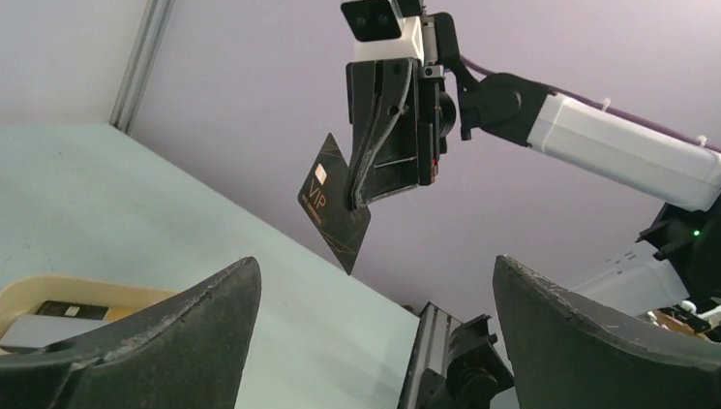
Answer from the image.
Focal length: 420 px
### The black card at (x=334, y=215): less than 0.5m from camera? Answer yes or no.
yes

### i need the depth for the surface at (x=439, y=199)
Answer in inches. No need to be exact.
30in

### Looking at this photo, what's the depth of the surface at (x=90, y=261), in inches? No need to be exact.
19in

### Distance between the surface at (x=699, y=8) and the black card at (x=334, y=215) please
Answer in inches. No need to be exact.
27in

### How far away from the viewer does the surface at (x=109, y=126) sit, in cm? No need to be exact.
81cm

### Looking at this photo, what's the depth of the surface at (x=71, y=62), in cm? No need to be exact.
71cm

